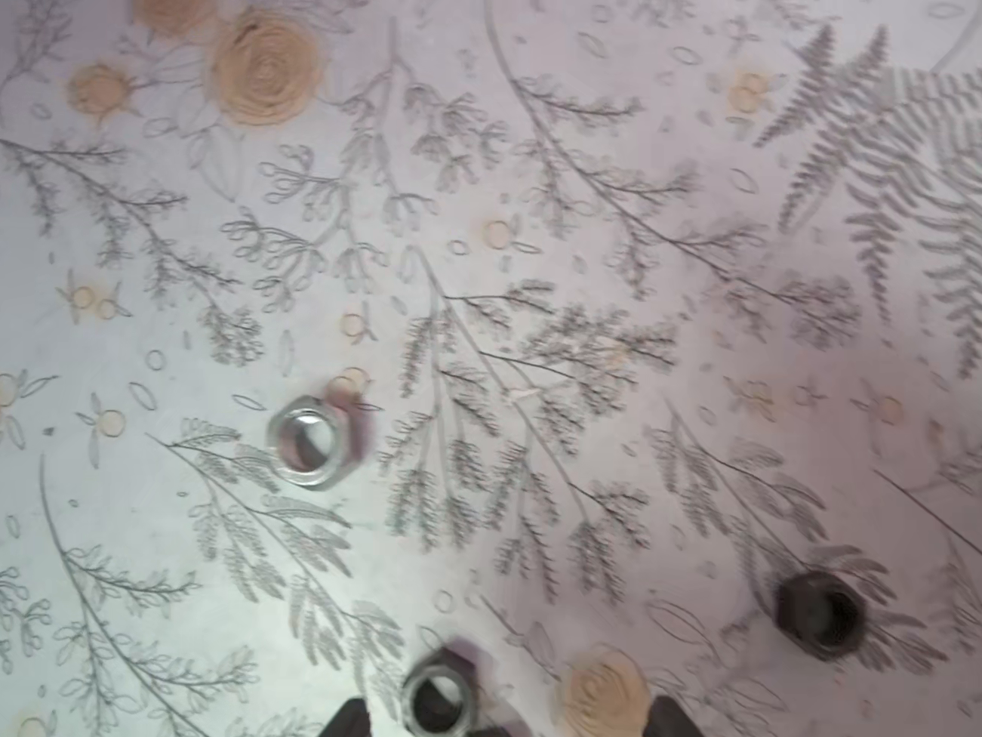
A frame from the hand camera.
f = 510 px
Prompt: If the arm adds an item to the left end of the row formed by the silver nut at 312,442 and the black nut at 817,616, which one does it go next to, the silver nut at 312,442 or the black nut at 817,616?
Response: the silver nut

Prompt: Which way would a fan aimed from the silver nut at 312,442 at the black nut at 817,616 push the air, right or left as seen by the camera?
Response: right

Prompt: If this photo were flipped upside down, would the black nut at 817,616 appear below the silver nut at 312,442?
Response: no

